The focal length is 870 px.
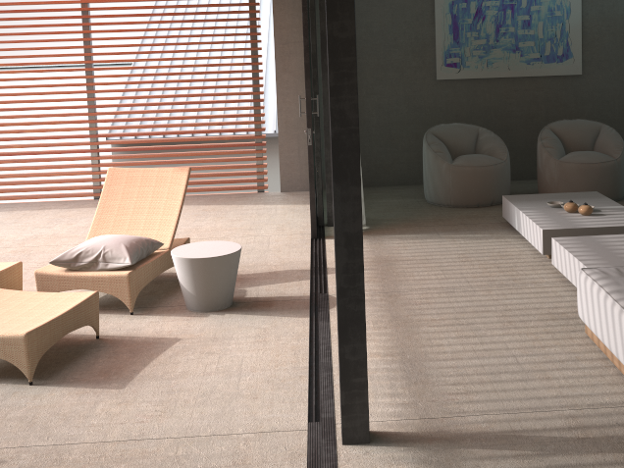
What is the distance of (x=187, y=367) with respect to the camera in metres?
5.01

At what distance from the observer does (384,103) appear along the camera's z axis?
9968 mm

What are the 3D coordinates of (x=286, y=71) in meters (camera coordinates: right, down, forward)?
(-0.29, -1.87, 9.88)

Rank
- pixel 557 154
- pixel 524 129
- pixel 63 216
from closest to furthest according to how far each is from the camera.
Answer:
1. pixel 557 154
2. pixel 63 216
3. pixel 524 129

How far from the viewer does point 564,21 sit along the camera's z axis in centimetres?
971

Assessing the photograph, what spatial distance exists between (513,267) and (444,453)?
2.98 meters

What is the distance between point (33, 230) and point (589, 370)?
235 inches

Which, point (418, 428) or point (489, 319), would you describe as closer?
point (418, 428)

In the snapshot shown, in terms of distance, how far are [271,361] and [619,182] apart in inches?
201

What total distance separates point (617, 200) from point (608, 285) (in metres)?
4.41

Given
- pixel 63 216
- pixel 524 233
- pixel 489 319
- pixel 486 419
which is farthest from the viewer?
pixel 63 216

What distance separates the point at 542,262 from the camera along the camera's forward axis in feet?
21.8

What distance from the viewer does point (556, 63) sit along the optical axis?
387 inches

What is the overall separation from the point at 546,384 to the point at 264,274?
9.34 feet

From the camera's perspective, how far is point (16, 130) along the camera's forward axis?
33.2 feet

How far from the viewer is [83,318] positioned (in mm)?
5362

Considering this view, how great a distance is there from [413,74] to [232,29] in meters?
6.81

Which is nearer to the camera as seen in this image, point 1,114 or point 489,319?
point 489,319

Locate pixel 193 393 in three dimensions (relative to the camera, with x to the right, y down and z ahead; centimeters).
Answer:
(-60, 81, 465)

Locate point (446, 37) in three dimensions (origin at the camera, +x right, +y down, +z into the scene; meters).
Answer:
(1.55, -2.26, 9.76)

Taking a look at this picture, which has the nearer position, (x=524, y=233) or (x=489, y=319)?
(x=489, y=319)

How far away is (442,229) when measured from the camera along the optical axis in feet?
25.9

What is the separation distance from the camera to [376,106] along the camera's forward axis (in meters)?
9.97
